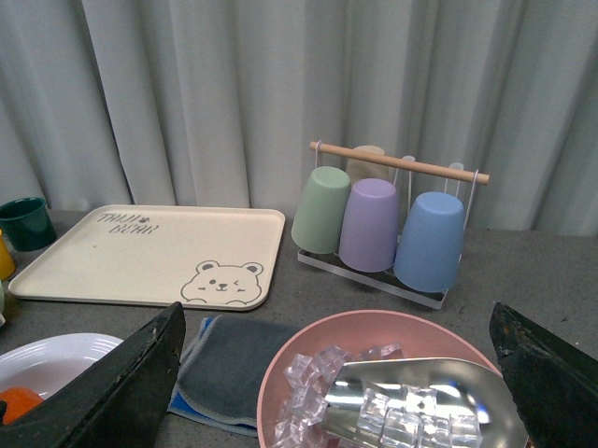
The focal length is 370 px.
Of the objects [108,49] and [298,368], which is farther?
[108,49]

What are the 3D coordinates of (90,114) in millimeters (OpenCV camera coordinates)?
(-363, -198, 640)

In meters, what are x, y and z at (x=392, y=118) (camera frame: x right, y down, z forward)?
(0.153, -0.181, 0.608)

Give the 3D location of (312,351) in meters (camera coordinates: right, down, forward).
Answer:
(0.012, 0.114, 0.344)

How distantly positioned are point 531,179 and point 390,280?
0.341m

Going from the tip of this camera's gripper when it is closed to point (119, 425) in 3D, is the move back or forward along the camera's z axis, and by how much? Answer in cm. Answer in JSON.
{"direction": "back", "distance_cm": 3.0}

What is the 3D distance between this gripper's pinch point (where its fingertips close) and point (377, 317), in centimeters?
27.6

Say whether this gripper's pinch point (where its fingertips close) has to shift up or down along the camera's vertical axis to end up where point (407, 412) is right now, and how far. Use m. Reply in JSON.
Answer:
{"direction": "down", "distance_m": 0.117}

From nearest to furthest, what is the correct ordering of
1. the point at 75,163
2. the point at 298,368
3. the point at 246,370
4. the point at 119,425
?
the point at 119,425
the point at 298,368
the point at 246,370
the point at 75,163

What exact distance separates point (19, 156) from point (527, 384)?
0.866 metres

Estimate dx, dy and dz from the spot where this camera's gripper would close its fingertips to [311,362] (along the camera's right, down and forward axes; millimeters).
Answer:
(3, 97, 229)

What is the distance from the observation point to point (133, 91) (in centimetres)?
60.4

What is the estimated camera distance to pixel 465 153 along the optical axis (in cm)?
62.0

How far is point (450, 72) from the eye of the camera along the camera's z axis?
58.9 cm

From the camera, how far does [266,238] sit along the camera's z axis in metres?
0.656

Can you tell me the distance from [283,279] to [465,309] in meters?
0.260

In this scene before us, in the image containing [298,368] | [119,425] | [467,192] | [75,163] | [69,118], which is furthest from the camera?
[75,163]

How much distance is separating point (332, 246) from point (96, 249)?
408 millimetres

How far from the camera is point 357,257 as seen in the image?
1.592ft

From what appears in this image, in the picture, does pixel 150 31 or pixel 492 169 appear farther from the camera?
pixel 492 169

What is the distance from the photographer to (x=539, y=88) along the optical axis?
57.5cm

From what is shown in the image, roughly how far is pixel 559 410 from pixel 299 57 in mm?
566

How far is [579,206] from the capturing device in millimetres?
655

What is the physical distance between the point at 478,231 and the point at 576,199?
17.3 centimetres

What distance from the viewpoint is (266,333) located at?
0.447 metres

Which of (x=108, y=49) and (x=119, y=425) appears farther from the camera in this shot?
(x=108, y=49)

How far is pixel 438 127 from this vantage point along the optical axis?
0.639m
